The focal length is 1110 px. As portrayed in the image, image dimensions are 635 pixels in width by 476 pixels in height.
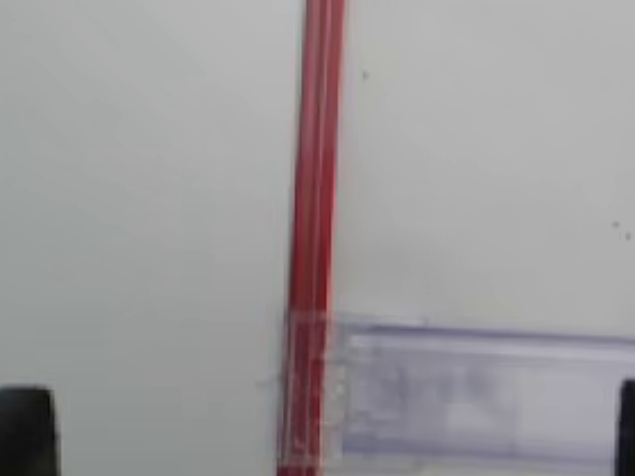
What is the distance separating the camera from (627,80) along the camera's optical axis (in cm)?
28.3

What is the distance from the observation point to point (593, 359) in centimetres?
28.6

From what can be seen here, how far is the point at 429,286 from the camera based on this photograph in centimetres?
28.8

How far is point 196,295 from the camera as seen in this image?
0.958ft

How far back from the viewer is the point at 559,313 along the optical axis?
286mm

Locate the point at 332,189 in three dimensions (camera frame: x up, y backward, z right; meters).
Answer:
(0.013, -0.288, 0.004)

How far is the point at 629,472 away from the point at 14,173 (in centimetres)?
21.6

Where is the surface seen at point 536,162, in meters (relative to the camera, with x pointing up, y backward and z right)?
(0.020, -0.285, 0.056)

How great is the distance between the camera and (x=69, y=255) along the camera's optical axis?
0.294m

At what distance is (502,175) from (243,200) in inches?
2.66

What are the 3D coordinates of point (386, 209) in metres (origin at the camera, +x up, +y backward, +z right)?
(0.007, -0.288, 0.018)

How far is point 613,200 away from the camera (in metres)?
0.284

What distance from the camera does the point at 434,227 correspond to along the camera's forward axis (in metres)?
0.287

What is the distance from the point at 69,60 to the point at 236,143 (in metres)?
0.049

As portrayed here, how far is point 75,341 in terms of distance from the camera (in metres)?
0.295

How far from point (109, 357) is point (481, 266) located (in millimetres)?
100

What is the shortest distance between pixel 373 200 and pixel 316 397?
0.054 metres

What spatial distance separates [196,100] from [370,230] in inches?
2.24
